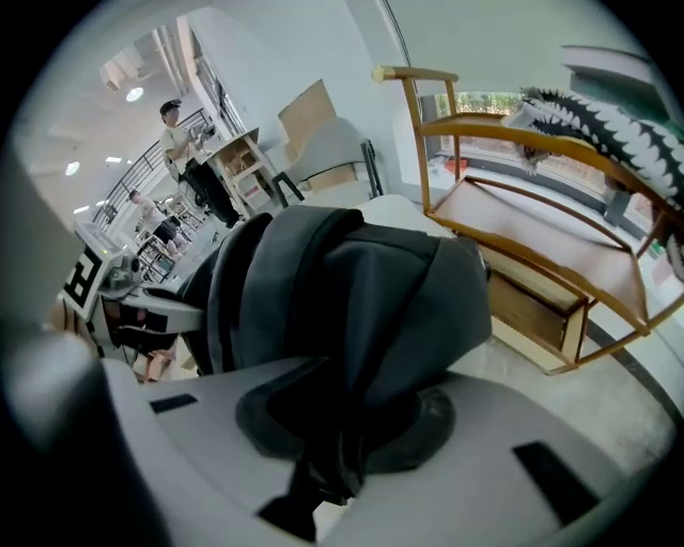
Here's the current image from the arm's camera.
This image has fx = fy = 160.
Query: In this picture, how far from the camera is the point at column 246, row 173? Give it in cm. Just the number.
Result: 118.0
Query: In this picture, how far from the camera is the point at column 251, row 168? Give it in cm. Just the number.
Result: 118.1
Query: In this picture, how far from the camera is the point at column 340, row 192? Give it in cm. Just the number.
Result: 77.7
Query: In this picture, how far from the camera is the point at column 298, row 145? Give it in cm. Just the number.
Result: 101.3
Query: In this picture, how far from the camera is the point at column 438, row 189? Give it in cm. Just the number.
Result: 59.8
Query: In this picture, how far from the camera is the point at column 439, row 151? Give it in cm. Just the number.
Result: 68.1
